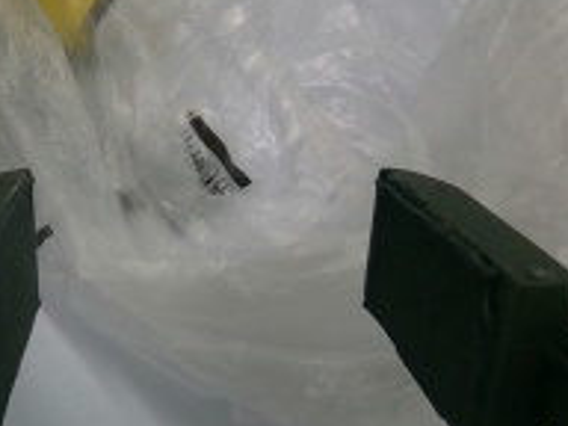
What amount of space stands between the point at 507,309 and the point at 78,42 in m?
0.130

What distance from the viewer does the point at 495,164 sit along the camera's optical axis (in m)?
0.179

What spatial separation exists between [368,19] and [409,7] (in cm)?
1.4

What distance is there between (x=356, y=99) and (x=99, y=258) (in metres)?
0.093

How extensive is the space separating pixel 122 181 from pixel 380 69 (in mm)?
85

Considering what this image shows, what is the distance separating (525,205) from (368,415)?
0.220 ft

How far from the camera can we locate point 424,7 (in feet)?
0.680

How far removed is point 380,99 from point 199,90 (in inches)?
2.05

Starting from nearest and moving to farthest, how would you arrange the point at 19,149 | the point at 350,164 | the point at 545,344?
the point at 545,344
the point at 19,149
the point at 350,164

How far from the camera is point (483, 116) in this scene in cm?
18.6

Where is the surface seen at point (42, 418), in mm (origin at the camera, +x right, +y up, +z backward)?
(-58, -50, -148)

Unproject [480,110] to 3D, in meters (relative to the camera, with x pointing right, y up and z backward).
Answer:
(0.052, 0.028, -0.187)

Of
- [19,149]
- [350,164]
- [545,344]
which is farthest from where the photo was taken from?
[350,164]

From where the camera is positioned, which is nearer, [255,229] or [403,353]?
[403,353]

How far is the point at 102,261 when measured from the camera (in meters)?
0.138

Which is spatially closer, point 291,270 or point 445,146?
point 291,270

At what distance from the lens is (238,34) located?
192 mm

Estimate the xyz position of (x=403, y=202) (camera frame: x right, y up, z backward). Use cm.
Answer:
(1.6, 0.2, -9.5)

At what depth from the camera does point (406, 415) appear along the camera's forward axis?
0.154 meters

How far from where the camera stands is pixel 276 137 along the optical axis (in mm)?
186

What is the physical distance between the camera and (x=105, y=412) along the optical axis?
0.493 ft

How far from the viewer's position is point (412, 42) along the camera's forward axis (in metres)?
0.201

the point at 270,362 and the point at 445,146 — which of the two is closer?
the point at 270,362
